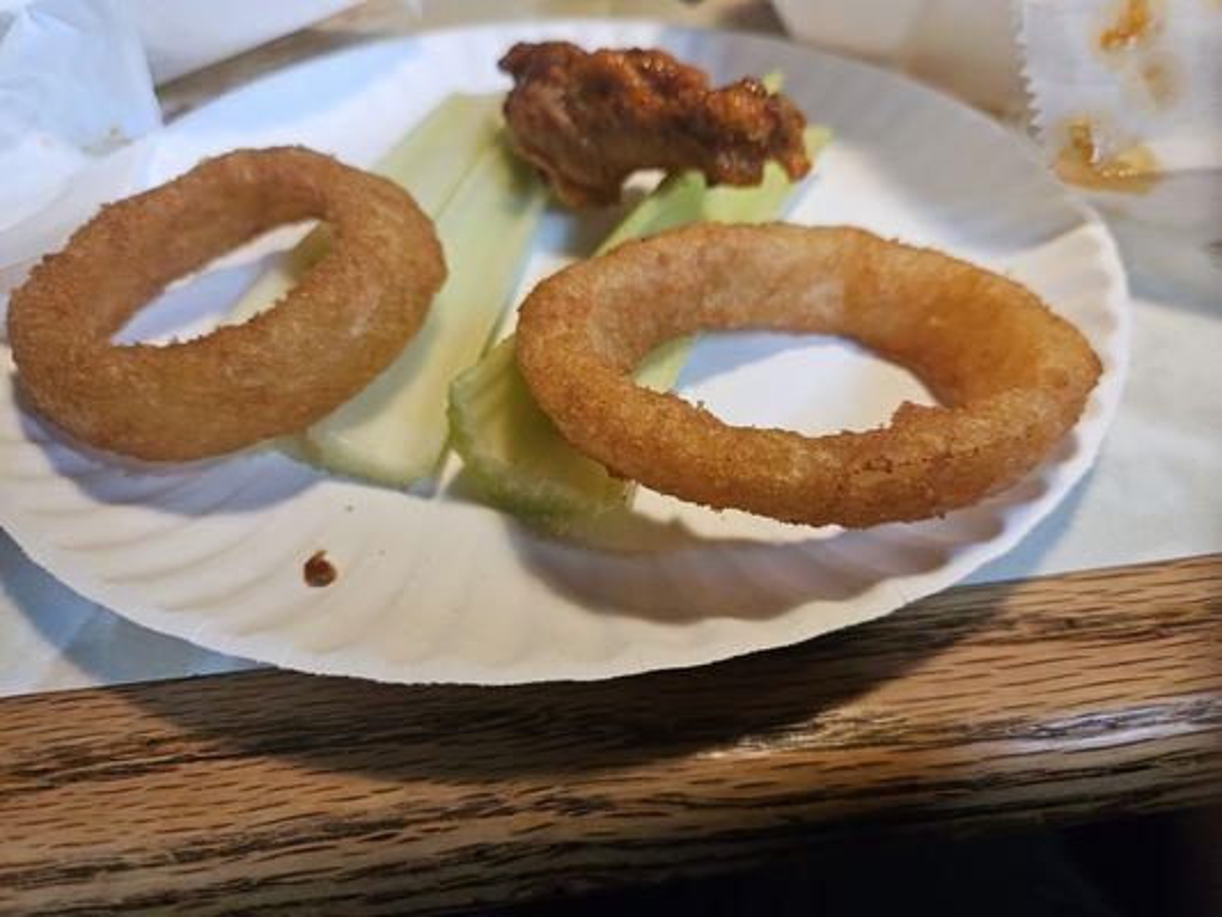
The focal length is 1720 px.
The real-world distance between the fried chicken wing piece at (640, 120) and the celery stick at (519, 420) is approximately 8.2 cm.
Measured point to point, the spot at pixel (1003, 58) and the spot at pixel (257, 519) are 21.5 cm apart.
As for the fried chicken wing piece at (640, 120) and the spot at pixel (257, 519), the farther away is the fried chicken wing piece at (640, 120).
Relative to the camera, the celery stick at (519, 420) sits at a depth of 30.8 cm.
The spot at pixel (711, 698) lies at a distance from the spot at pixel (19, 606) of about 11.9 cm.
